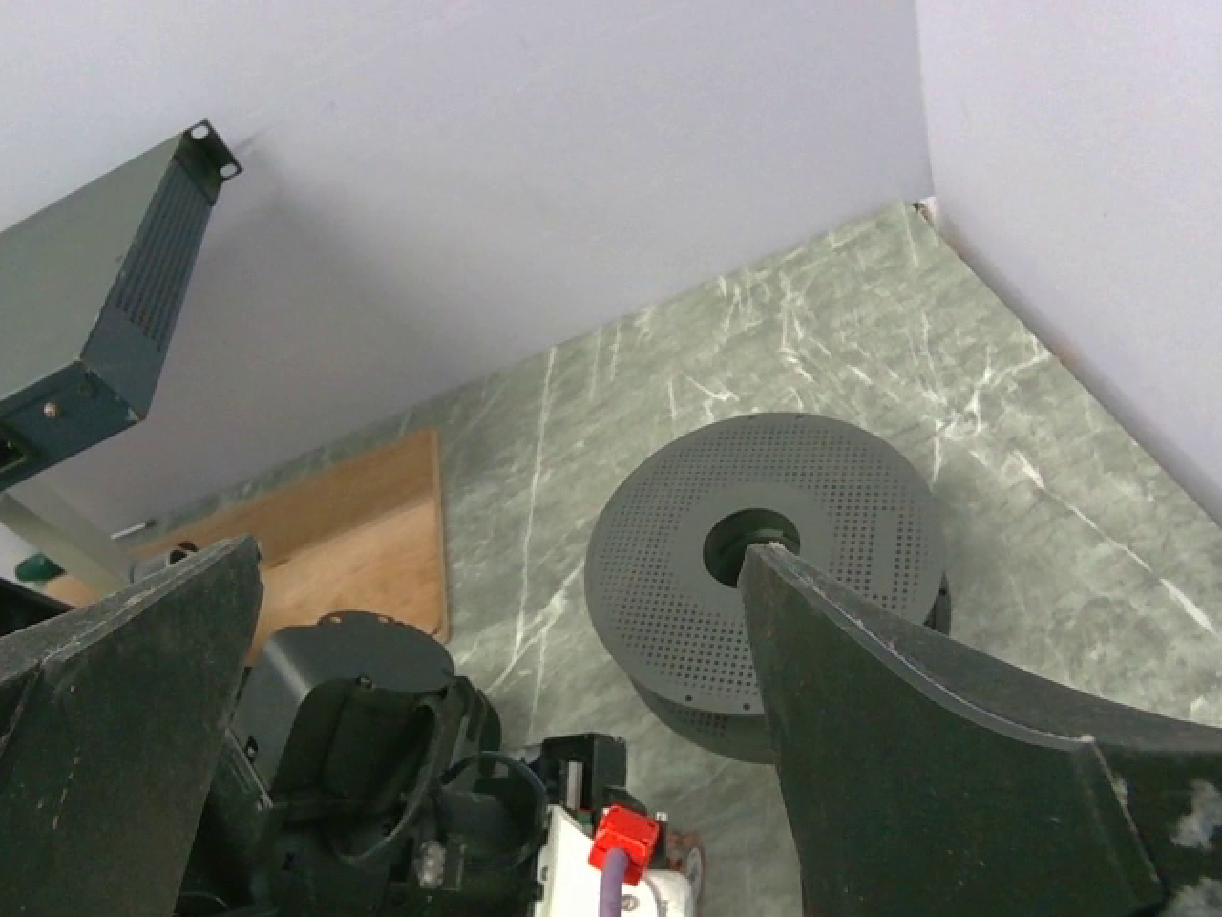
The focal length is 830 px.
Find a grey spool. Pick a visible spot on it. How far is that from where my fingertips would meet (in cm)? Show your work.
Where the fingertips would meet: at (496, 559), depth ~ 14.9 cm
Grey spool: at (791, 478), depth ~ 48.7 cm
Forward = object depth - fingertip depth = 48.7 - 14.9 = 33.8 cm
Right of the fingertips ~ 16.0 cm
Down from the fingertips ~ -0.5 cm
Distance = sqrt(forward**2 + right**2 + down**2) = sqrt(33.8**2 + 16.0**2 + (-0.5)**2) = 37.4 cm
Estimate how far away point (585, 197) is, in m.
0.67
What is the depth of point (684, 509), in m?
0.50
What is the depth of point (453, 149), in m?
0.63
